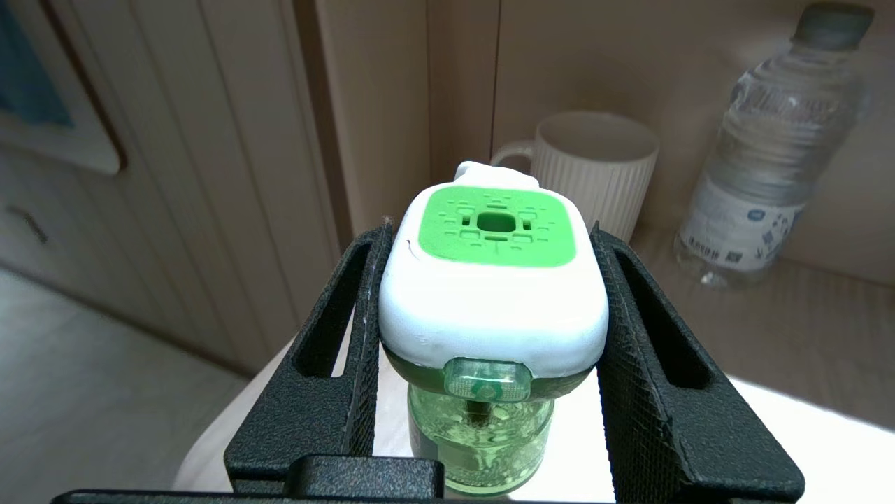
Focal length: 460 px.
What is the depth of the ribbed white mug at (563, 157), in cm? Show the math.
Real span: about 10.5 cm
Opposite edges: (517, 142), (648, 187)
Span in the image = sqrt((648 - 517)^2 + (187 - 142)^2) = 139 px
Depth = focal length * real span / span in the image = 460 * 10.5 / 139 = 34.7 cm
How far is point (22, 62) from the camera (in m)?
0.708
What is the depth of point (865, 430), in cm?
26.5
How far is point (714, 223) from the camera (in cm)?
32.8
